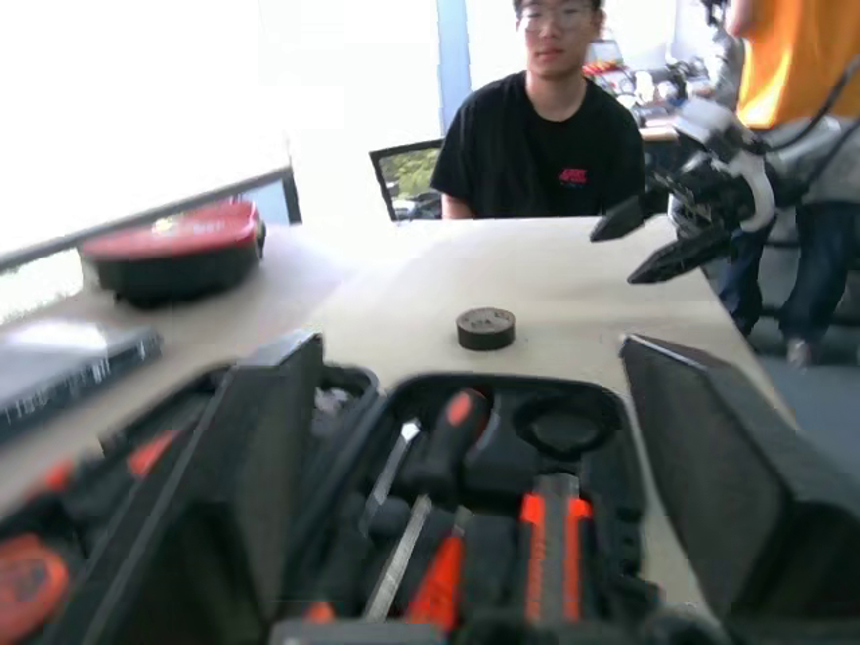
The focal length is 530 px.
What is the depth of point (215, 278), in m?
0.593
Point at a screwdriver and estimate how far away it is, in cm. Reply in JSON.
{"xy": [554, 516], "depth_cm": 23.1}
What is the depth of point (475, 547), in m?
0.217
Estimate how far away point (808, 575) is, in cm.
6.2
